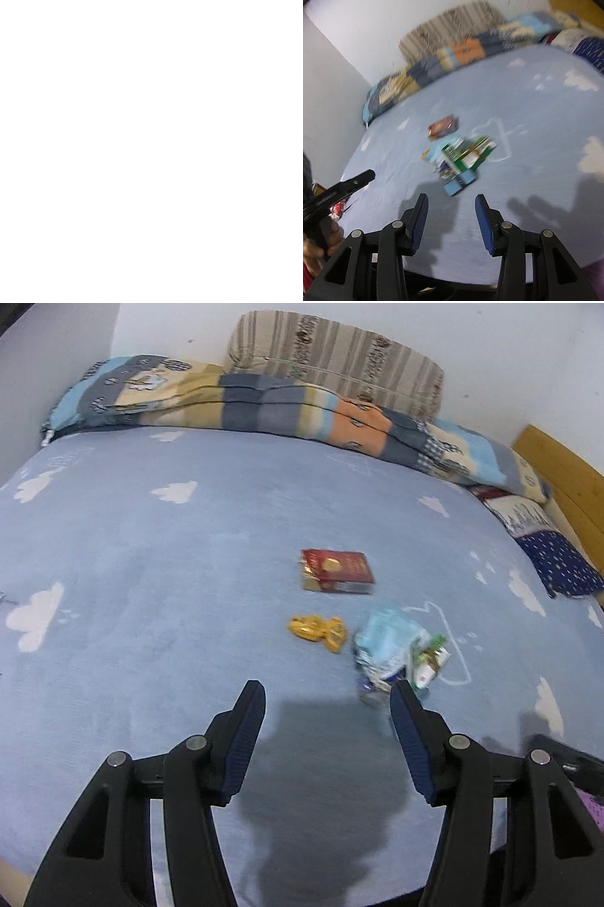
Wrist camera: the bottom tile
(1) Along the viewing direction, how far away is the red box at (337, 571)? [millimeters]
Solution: 336
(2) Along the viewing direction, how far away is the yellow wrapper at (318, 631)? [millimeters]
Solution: 289
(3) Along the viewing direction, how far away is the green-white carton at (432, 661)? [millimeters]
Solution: 289
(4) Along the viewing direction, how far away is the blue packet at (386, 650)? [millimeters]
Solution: 248
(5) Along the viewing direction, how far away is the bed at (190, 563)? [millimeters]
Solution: 323
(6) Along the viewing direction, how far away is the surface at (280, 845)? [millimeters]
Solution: 162
